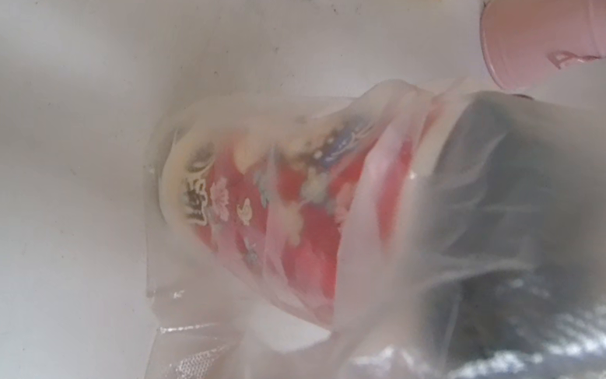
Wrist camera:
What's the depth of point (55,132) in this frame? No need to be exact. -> Point (55,132) sits about 0.23 meters away.
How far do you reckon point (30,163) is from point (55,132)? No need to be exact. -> Roughly 0.02 meters in a straight line.
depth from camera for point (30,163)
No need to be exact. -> 0.23 meters.
